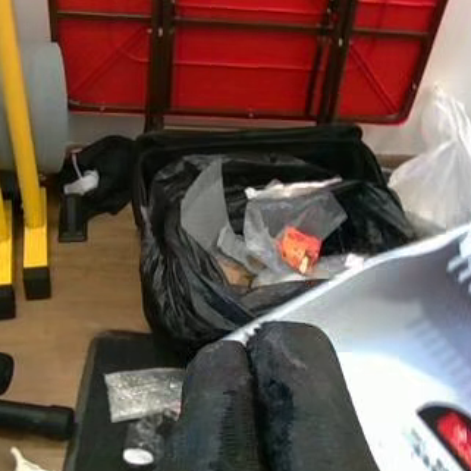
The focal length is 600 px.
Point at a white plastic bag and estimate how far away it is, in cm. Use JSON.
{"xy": [443, 185], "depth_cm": 136.1}
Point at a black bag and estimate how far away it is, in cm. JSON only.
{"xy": [192, 305], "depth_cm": 87.9}
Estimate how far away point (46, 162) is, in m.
1.226
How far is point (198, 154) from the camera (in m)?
1.101
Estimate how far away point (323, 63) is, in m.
1.313
